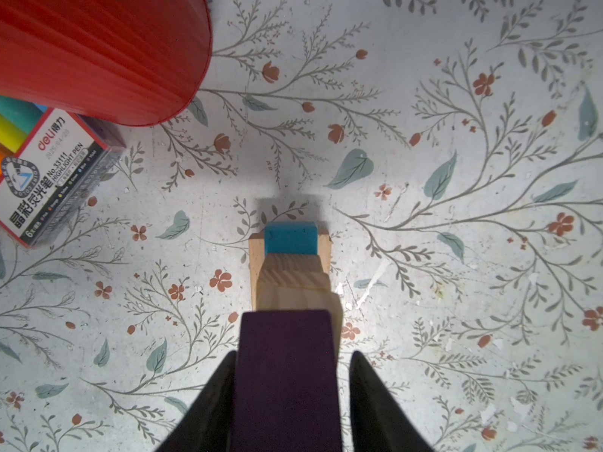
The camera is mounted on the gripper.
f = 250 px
[request] For the log: distance between the purple block at pixel (x=287, y=372) and the surface at (x=142, y=101)?
[reply] 14.5 centimetres.
[request] Is the red cup at pixel (x=75, y=58) more in the foreground than the surface at (x=282, y=196)? Return a boolean.
[reply] True
[request] So how far away from us is the purple block at pixel (x=287, y=372) in this picture?
[reply] 7.4 centimetres.
[request] How far is the surface at (x=176, y=23) from me, looking through this camera?
[reply] 12.0 centimetres.
[request] What's the camera-distance offset of the surface at (x=182, y=321) beyond the surface at (x=335, y=142)?
[reply] 2.8 centimetres.
[request] i need the depth for the surface at (x=187, y=305)
[reply] 19.6 centimetres.
[request] Is it the case that the surface at (x=211, y=78) is closer to the camera than the surface at (x=142, y=101)? Return a boolean.
[reply] False
